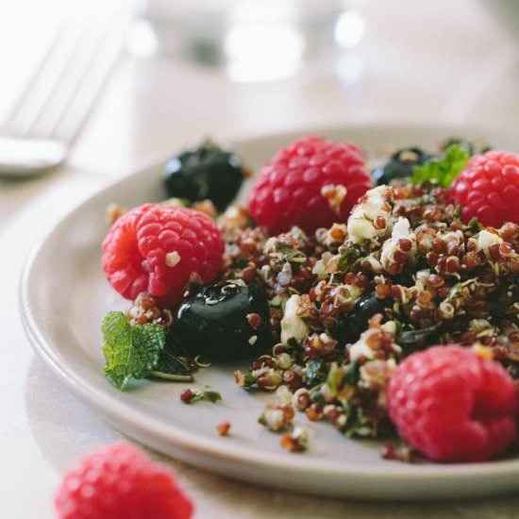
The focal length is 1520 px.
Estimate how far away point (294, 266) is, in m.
0.256
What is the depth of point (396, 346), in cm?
23.0
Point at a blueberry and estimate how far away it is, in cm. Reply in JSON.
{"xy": [224, 322], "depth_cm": 25.0}
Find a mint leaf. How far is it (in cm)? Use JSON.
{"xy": [129, 348], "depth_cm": 24.7}
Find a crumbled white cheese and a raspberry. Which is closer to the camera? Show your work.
Crumbled white cheese: at (369, 216), depth ≈ 24.9 cm
Raspberry: at (309, 185), depth ≈ 27.6 cm
Comparison: 24.9 < 27.6
Closer to the camera: crumbled white cheese
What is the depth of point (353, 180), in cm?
27.6
